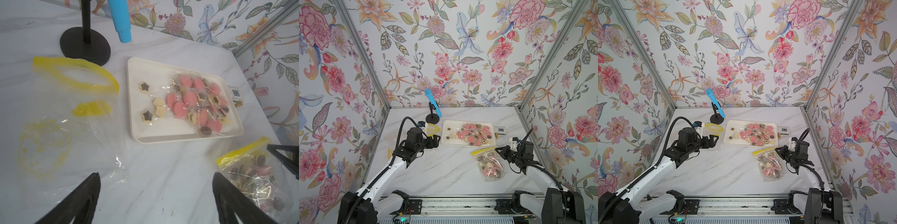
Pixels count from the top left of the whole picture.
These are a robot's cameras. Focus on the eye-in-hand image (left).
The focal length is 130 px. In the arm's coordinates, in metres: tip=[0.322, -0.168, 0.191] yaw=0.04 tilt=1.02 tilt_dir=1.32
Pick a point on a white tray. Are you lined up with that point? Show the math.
White tray: at (134, 81)
Going straight down, the gripper lands at: (117, 180)
Offset right in the image ≈ 0.012 m
Offset up in the image ≈ 0.218 m
Image right, in the arm's axes = (cos(yaw), sin(yaw)) = (cos(0.04), sin(0.04)) = (0.999, 0.040)
Image up, in the arm's axes = (-sin(yaw), cos(yaw)) = (-0.040, 0.999)
Move = offset right · image right + offset up · image up = 0.012 · (0.999, 0.040) + 0.218 · (-0.040, 0.999) = (0.003, 0.218) m
Goal = tip + move = (0.322, -0.168) + (0.003, 0.218) = (0.325, 0.050) m
Distance to move = √(0.003² + 0.218²) = 0.218 m
Lined up (within 0.02 m)? 0.218 ≥ 0.02, so no
